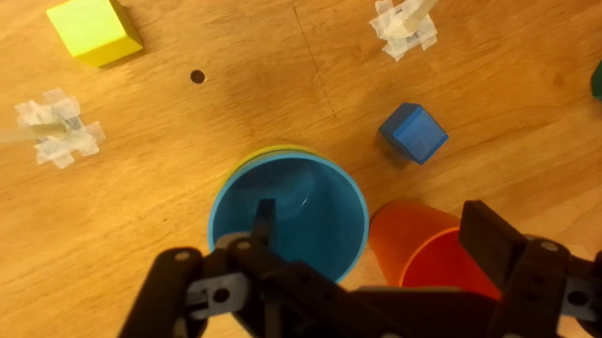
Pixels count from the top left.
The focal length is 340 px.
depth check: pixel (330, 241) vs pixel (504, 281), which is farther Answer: pixel (330, 241)
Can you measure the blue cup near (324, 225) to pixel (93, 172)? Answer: 16.7 centimeters
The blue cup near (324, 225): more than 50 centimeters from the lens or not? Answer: no
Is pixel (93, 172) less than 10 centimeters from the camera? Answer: no
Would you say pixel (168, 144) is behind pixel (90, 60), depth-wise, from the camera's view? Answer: yes
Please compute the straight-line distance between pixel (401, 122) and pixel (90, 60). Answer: 20.6 centimeters
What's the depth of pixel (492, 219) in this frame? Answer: 13.5 centimeters
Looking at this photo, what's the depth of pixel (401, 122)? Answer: 24.5 centimeters
